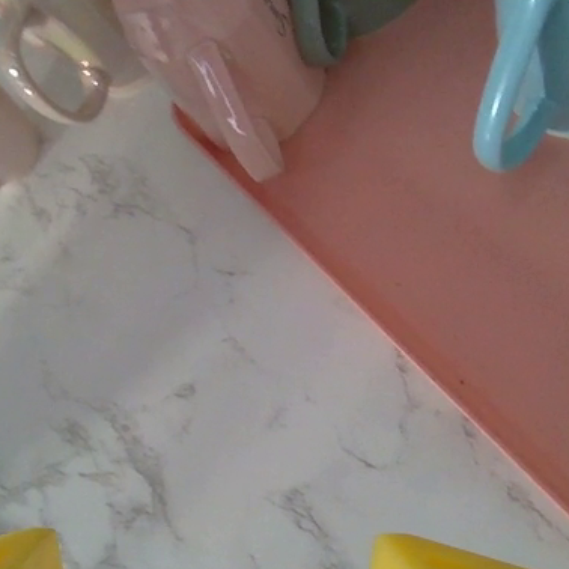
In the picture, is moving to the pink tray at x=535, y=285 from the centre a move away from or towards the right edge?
towards

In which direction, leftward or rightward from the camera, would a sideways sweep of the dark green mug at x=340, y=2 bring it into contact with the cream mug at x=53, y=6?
leftward

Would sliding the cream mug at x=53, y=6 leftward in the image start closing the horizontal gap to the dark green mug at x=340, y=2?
no

